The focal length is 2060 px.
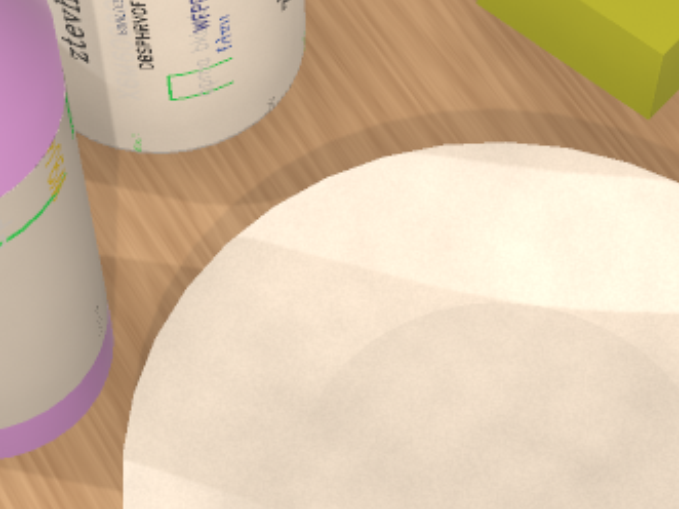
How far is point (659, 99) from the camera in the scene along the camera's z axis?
0.529 metres

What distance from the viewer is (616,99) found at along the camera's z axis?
0.536 metres

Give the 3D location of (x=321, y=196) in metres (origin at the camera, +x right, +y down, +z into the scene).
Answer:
(-0.004, -0.014, 0.500)

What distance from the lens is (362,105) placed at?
0.535m

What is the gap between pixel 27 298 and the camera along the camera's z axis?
431 millimetres

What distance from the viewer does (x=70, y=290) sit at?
445 mm

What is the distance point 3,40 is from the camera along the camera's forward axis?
38.1 cm

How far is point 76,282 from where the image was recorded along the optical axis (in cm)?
44.7

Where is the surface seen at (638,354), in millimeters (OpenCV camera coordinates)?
(72, 24, 492)

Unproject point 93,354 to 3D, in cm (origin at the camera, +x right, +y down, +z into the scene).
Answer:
(-5.7, 2.3, 47.5)

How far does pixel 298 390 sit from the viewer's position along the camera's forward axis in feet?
1.588

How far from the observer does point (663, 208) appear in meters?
0.499
